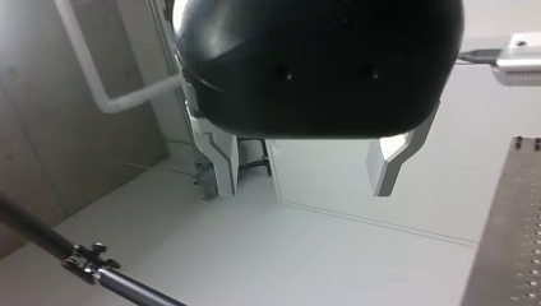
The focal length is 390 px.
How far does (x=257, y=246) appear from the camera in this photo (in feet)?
5.638

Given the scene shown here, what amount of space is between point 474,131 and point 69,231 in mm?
2028

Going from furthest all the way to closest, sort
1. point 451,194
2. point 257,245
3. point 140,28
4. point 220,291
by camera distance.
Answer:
point 140,28 → point 257,245 → point 220,291 → point 451,194

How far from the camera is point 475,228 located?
1.438 metres

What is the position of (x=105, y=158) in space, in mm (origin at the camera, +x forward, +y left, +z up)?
(2440, 1056, 17)

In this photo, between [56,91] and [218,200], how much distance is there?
108.2 cm

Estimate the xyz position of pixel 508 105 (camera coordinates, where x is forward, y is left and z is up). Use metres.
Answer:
(1.172, -0.706, 0.170)

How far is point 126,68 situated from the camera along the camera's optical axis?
2475 millimetres

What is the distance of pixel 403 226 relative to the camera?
1.612 meters

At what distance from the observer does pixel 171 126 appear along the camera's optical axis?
2.621m

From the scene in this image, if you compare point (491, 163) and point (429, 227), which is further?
point (429, 227)

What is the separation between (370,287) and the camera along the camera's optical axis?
139.4 centimetres

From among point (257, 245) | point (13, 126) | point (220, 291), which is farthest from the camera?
point (13, 126)

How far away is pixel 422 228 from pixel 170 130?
176.8cm

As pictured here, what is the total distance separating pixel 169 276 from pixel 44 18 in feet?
4.940

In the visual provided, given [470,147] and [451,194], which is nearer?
[470,147]

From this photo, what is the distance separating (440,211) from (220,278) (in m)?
0.908

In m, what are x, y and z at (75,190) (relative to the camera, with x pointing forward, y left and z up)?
(2.317, 1.177, -0.173)

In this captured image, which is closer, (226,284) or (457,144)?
(457,144)

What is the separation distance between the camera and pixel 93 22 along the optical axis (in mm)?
2263

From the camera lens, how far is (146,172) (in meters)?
2.655

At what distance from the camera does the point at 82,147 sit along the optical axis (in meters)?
2.314

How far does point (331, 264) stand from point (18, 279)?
1.473m
